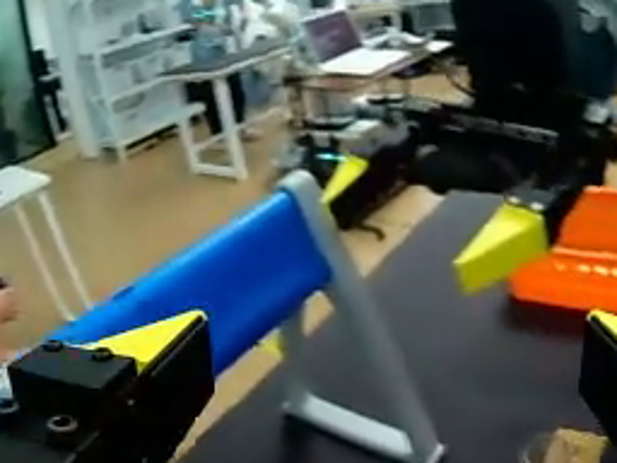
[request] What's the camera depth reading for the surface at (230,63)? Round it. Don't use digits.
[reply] three hundred six centimetres
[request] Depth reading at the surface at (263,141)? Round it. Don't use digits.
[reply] three hundred ninety-one centimetres
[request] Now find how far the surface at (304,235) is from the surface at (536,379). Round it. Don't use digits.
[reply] thirty centimetres
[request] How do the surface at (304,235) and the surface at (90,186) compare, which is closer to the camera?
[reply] the surface at (304,235)
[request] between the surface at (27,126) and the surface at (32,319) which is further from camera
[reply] the surface at (27,126)
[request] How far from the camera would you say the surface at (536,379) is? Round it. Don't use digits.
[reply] forty-seven centimetres
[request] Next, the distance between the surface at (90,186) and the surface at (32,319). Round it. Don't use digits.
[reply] one hundred seventy-eight centimetres
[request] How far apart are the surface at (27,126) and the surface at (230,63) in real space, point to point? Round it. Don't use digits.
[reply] three hundred forty-seven centimetres
